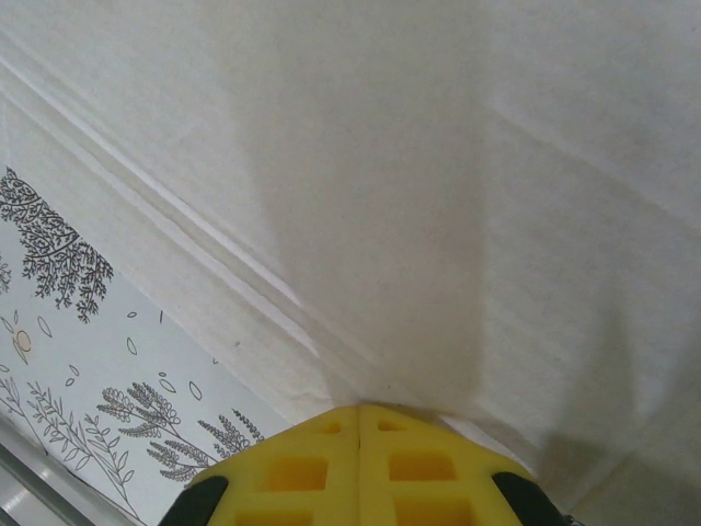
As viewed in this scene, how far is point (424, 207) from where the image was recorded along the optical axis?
81mm

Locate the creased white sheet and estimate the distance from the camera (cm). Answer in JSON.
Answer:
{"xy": [439, 164], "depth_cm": 7.9}

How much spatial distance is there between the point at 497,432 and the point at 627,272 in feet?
0.124

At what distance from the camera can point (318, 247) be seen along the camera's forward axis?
9.2 centimetres

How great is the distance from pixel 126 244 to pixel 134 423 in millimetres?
54

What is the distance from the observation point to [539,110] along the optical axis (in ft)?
0.233

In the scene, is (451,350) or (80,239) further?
(80,239)

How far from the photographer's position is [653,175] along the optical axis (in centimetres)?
6.6

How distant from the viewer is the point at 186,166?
10.3cm

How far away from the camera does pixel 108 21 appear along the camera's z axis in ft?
0.350

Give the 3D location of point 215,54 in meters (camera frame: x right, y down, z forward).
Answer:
(-0.031, -0.047, 0.095)

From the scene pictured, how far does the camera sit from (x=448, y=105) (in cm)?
7.7

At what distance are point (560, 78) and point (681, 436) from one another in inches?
2.45

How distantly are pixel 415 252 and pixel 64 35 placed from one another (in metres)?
0.112

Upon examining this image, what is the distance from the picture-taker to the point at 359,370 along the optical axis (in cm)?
9.3

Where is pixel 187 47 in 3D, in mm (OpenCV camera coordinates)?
(-38, -50, 98)

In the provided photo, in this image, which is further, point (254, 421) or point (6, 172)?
point (6, 172)

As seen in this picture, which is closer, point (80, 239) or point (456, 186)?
point (456, 186)
